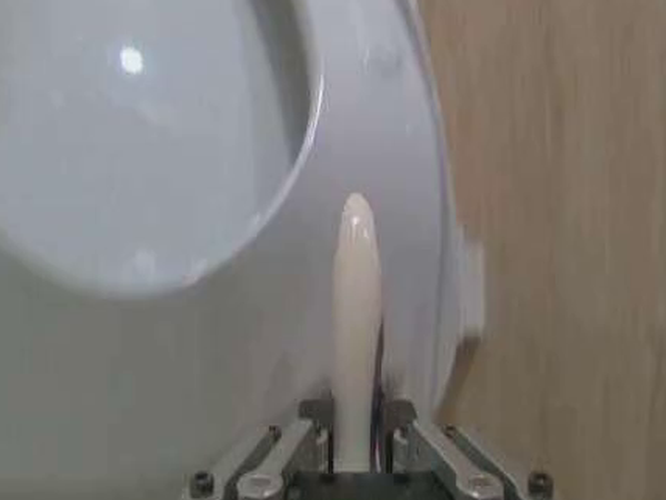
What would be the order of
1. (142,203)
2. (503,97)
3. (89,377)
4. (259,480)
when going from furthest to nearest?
1. (503,97)
2. (142,203)
3. (89,377)
4. (259,480)

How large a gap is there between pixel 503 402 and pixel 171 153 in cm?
43.5

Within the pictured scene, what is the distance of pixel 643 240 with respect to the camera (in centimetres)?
46.9

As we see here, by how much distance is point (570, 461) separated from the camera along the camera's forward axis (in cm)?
50.9

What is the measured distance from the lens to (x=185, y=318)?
0.237 metres

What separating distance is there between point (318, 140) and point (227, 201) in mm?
78

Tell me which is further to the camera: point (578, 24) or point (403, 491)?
point (578, 24)

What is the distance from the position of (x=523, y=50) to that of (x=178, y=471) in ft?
1.806

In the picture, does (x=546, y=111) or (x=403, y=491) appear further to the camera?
(x=546, y=111)

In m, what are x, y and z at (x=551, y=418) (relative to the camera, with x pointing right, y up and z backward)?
(0.229, -0.133, -0.527)

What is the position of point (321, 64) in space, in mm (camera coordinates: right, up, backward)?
(-7, 81, -295)

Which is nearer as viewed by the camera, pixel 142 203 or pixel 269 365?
pixel 269 365

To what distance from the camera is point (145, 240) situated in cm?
29.7

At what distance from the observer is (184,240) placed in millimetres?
307

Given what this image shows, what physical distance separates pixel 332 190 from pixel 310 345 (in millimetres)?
65

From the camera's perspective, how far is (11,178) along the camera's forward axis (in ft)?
0.891

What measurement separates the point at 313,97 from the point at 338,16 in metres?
0.052

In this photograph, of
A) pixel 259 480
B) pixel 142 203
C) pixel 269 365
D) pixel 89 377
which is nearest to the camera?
pixel 259 480

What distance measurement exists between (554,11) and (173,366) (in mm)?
543

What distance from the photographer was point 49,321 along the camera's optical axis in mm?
211

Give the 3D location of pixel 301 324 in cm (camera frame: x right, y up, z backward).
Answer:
(-1.7, -3.0, -27.2)

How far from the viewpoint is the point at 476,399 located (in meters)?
0.616

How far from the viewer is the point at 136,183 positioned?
0.304 meters
